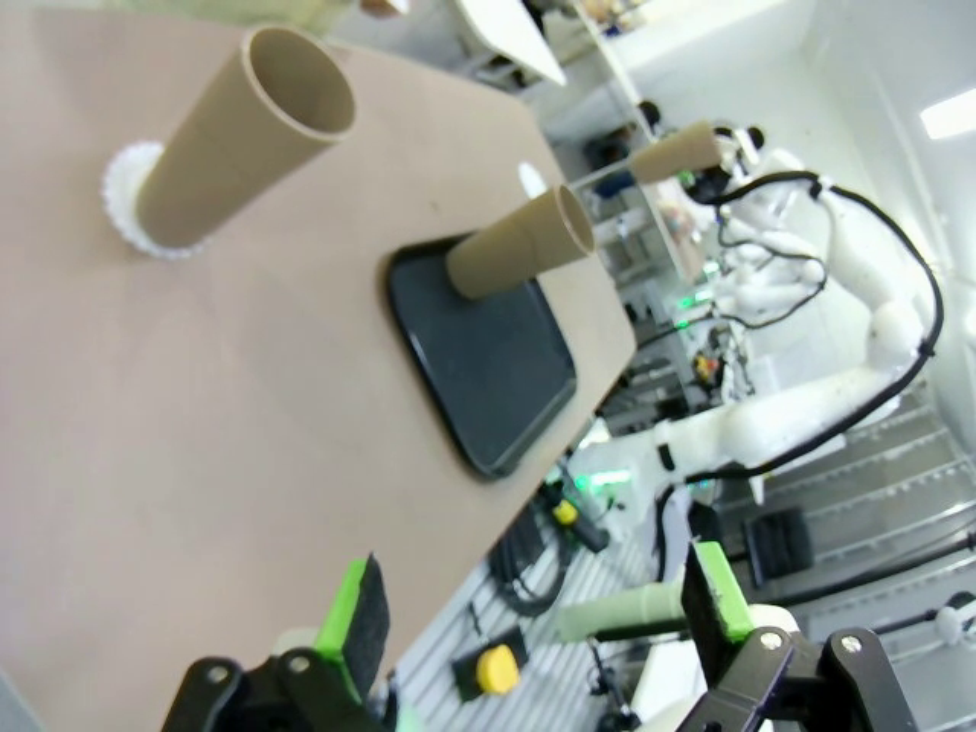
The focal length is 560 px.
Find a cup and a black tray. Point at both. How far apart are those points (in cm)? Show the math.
Cup: pixel (546, 235), depth ≈ 55.2 cm
Black tray: pixel (493, 359), depth ≈ 65.8 cm
Difference in the image plane ≈ 13.4 cm
Depth difference = 65.8 − 55.2 = 10.6 cm
Total distance = √(difference in the image plane² + depth difference²) = √(13.4² + 10.6²) = 17.1 cm
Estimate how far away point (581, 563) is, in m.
0.98
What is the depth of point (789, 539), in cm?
323.4
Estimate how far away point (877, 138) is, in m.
3.52
